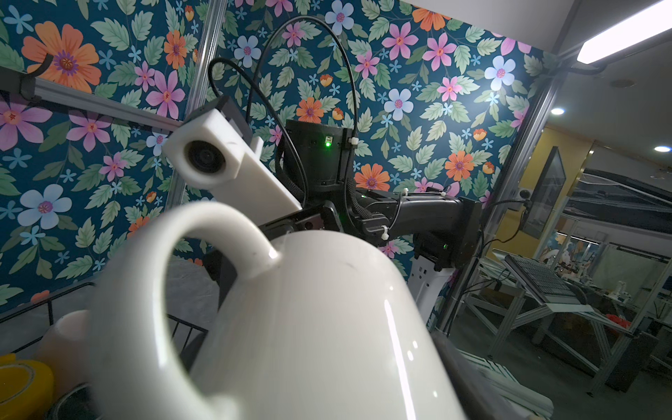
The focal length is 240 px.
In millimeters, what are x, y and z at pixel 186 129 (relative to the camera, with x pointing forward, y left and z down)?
(127, 74, -42)

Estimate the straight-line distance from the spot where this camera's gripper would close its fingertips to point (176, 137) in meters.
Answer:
0.122

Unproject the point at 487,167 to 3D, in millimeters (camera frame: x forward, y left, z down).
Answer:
(738, -519, -133)

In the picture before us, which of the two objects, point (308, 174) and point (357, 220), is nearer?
point (308, 174)

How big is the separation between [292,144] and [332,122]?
0.564 metres

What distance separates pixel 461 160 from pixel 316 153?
675 millimetres

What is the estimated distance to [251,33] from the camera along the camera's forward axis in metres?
0.732

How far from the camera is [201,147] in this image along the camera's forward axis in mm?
131

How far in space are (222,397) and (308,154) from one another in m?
0.213

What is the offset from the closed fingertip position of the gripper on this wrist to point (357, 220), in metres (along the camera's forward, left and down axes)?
(0.178, -0.041, -0.042)

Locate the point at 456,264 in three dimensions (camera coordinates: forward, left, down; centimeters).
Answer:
(42.2, -24.1, 8.7)

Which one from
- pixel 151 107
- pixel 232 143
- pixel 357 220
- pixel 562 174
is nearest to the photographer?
pixel 232 143

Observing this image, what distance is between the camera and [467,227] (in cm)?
40.5

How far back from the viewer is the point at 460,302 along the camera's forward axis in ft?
2.556

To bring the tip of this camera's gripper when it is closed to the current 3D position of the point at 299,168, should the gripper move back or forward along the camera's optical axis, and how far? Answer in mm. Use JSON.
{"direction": "forward", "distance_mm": 141}

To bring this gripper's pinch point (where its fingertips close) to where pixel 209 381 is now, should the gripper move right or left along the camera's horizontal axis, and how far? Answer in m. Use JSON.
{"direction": "left", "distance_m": 0.026}

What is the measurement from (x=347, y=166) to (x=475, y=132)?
0.671 m

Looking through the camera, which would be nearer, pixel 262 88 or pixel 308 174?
pixel 308 174

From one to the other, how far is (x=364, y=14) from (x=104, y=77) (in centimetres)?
68.0

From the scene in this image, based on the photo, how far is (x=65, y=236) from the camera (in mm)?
523

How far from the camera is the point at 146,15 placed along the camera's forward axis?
53.0cm

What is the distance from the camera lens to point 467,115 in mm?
718

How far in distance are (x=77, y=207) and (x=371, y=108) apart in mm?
794

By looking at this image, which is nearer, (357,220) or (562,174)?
(357,220)

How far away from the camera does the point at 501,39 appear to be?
677 millimetres

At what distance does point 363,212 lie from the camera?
279 mm

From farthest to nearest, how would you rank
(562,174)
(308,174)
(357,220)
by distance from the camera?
(562,174), (357,220), (308,174)
